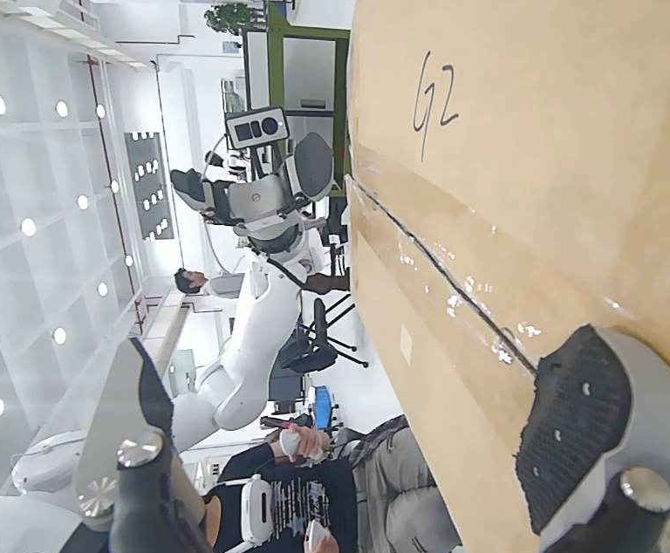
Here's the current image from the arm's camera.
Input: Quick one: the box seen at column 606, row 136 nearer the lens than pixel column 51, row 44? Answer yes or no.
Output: Yes.
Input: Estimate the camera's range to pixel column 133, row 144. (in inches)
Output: 271.7 in.
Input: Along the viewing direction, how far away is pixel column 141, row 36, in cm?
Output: 663.3 cm.
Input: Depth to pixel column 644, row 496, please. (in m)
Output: 0.057 m.
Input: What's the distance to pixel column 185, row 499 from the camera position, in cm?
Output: 7.7 cm.
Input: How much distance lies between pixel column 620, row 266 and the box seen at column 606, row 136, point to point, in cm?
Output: 2.6 cm.
